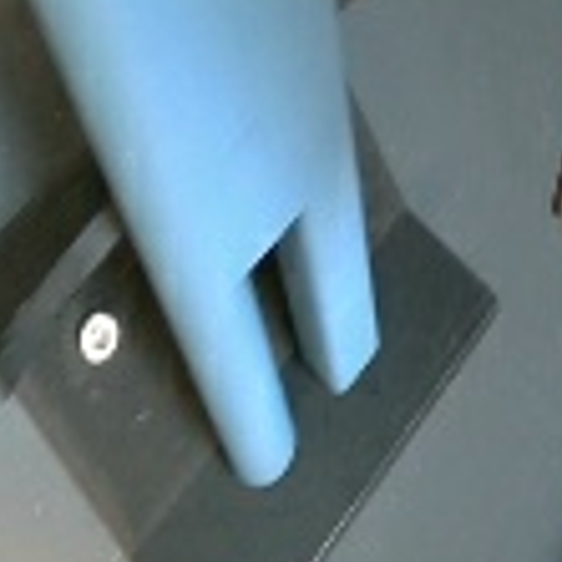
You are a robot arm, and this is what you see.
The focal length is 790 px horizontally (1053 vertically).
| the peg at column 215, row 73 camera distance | 14.2 centimetres |
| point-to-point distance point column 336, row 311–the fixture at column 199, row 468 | 5.9 centimetres |
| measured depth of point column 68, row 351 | 22.3 centimetres |
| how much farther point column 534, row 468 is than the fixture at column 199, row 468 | 7.5 centimetres |
